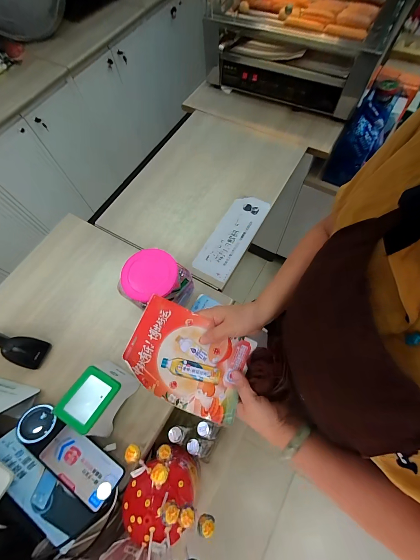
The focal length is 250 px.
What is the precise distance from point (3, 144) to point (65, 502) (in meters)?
1.454

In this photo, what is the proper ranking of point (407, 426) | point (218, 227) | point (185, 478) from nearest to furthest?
1. point (407, 426)
2. point (185, 478)
3. point (218, 227)

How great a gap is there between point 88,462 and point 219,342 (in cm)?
34.3

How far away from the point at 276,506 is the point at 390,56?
2.432 meters

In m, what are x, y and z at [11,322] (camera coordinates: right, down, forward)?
(-0.522, 0.113, 0.658)

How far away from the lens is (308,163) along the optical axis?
2.948ft

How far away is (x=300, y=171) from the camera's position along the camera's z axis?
91.8 centimetres

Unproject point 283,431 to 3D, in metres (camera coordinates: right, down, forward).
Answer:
(0.114, 0.233, 0.386)

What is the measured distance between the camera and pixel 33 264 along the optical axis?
0.716 m

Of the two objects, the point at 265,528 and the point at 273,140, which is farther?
the point at 265,528

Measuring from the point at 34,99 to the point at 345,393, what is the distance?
1.693 metres

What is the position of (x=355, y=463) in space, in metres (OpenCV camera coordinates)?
(0.195, 0.246, 0.335)

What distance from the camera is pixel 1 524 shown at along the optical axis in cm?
38.5

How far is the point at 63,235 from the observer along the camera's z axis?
2.382 ft

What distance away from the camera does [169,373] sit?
0.418m

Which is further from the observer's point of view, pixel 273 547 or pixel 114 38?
pixel 273 547

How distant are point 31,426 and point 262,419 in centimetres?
47.3

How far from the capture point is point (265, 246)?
1403mm

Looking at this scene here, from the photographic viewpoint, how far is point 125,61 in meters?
1.399

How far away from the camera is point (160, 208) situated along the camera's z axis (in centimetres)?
77.7

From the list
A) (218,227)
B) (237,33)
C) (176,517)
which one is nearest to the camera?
(176,517)

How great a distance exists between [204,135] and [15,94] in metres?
1.027

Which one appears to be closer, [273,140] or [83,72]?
[273,140]
